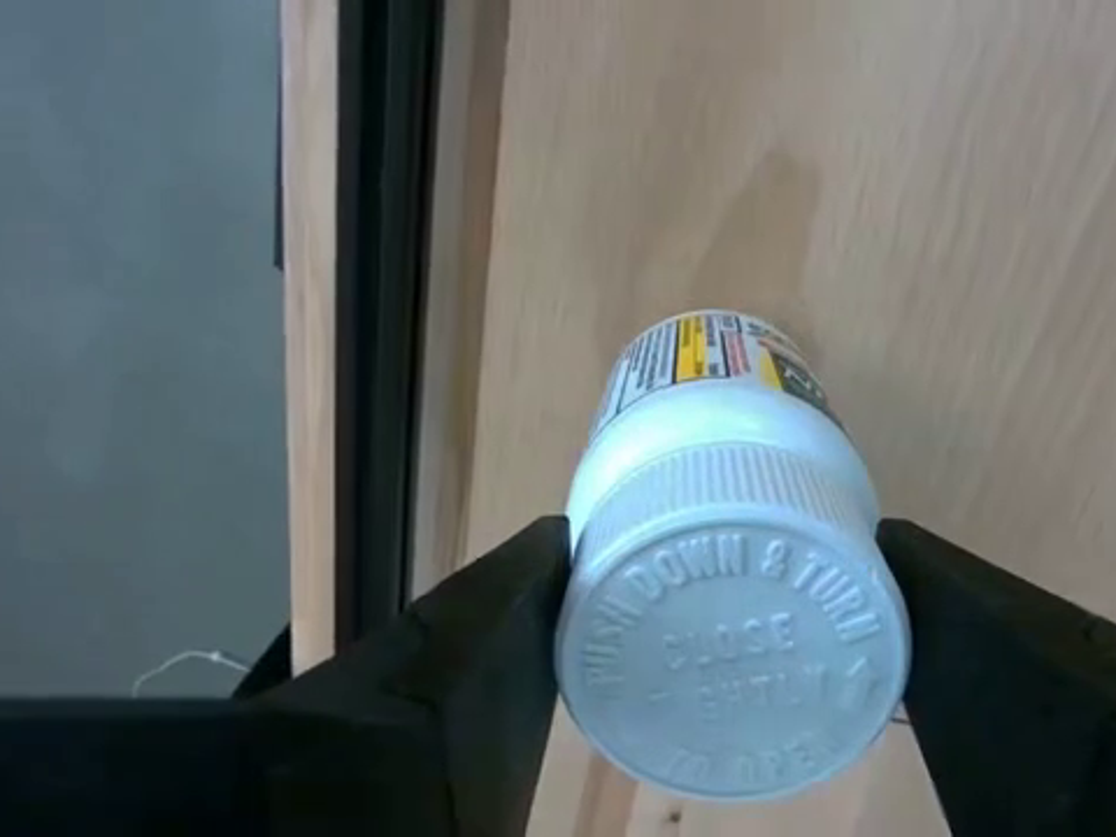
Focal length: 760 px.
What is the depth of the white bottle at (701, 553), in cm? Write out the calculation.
Actual span ≈ 3.9 cm
Endpoints: (574, 542), (887, 569)
Span in pixels = √((887 − 574)² + (569 − 542)²) = 314 px
Distance = focal length × actual span / span in pixels = 760 × 3.9 / 314 = 9.4 cm
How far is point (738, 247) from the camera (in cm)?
17.8
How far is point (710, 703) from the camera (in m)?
0.094
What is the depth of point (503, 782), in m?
0.077
